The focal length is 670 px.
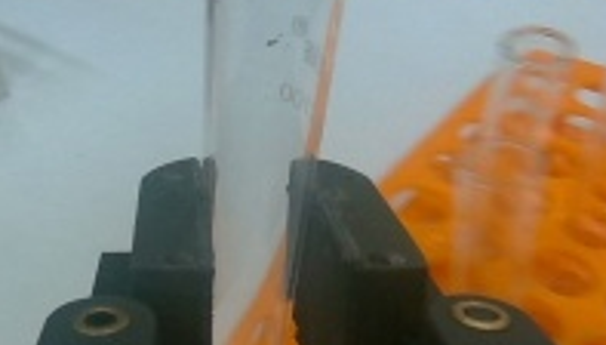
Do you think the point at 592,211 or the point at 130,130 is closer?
the point at 592,211

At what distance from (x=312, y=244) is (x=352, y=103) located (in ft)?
0.86

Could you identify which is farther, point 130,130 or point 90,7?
point 90,7

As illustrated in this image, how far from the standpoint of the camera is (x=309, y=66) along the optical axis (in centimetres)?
6.9

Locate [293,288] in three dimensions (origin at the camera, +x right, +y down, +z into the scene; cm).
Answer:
(-0.2, 1.6, 9.2)

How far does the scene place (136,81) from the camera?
0.36 meters

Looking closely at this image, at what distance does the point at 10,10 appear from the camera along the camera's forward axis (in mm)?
425

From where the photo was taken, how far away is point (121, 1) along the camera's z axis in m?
0.43

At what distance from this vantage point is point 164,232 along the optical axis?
0.08m

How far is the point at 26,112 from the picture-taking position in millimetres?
340

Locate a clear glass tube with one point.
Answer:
(275, 87)

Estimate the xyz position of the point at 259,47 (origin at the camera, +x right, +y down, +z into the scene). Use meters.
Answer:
(-0.005, -0.012, 0.067)

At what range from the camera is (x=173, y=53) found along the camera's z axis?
382 millimetres

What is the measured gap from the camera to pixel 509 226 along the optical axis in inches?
8.26

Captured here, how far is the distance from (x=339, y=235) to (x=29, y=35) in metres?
0.37

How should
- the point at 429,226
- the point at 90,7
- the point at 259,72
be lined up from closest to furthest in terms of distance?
1. the point at 259,72
2. the point at 429,226
3. the point at 90,7

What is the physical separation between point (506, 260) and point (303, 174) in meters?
0.14

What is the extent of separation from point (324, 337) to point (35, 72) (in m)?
0.33
